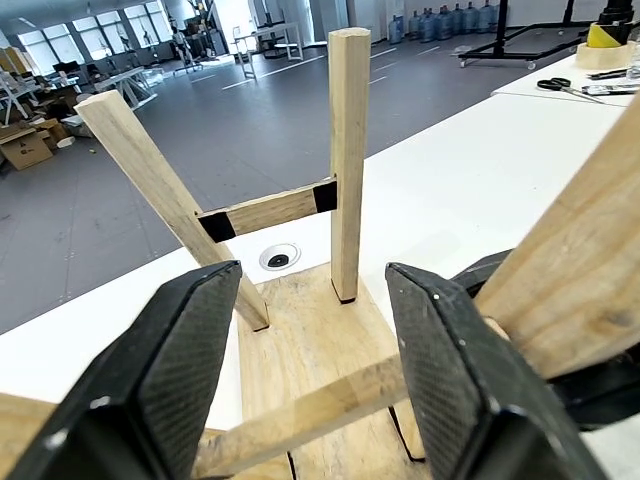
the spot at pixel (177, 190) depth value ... 20.7 cm
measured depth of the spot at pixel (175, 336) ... 6.2 cm
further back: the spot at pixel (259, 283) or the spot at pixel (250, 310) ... The spot at pixel (259, 283)
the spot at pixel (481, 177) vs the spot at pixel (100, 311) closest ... The spot at pixel (100, 311)
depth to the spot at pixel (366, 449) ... 20.3 cm
